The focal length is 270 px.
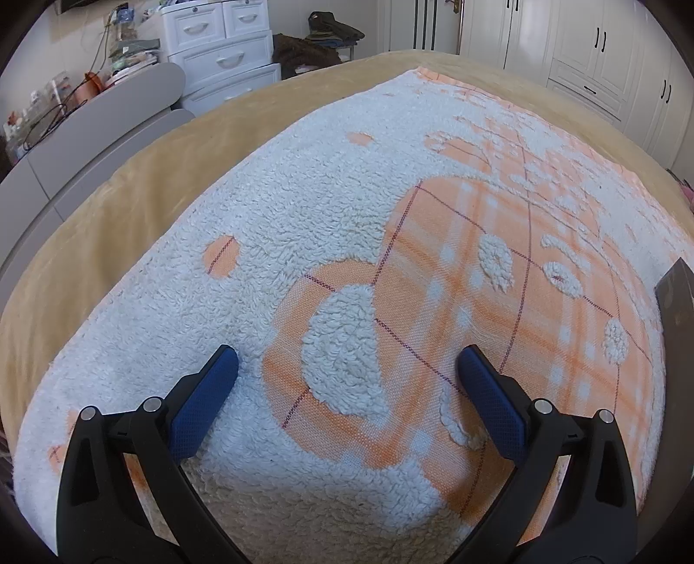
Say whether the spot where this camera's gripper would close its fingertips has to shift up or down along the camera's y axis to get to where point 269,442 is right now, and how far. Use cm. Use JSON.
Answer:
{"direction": "down", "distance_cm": 2.2}

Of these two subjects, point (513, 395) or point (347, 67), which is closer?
point (513, 395)

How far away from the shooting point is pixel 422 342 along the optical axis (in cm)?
9.9

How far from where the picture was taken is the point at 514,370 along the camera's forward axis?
9.0 cm

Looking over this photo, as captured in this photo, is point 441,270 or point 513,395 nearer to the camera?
point 513,395

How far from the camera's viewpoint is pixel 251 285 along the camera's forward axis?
0.364ft

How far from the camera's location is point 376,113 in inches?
8.58

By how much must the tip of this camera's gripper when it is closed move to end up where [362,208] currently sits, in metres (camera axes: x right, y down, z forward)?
(0.009, -0.070, 0.006)

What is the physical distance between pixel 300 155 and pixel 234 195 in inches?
2.09

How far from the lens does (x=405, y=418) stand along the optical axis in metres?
0.08

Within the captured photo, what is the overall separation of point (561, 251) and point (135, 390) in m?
0.24

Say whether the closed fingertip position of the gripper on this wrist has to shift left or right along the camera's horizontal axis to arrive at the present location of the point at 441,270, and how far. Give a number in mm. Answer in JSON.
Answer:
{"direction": "right", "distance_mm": 44}

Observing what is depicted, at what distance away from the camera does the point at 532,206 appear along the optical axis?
0.487ft

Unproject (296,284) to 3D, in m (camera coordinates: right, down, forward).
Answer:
(-0.021, 0.003, 0.111)

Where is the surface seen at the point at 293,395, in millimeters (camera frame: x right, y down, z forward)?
(-19, 42, 86)

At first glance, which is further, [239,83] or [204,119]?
[239,83]

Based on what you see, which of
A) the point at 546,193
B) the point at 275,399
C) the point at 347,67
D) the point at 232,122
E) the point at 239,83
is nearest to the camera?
the point at 275,399

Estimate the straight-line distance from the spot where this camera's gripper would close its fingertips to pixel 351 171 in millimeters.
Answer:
102

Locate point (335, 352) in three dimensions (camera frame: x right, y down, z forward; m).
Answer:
(-0.004, 0.028, 0.096)

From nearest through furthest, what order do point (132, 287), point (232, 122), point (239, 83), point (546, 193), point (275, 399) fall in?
point (275, 399)
point (132, 287)
point (546, 193)
point (232, 122)
point (239, 83)

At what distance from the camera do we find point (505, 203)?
147 millimetres

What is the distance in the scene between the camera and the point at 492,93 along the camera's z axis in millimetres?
374

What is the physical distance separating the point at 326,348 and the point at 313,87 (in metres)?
0.35

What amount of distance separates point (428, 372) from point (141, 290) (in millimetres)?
144

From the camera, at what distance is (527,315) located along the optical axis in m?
0.10

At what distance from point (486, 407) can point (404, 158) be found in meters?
0.16

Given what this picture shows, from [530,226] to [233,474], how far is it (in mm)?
195
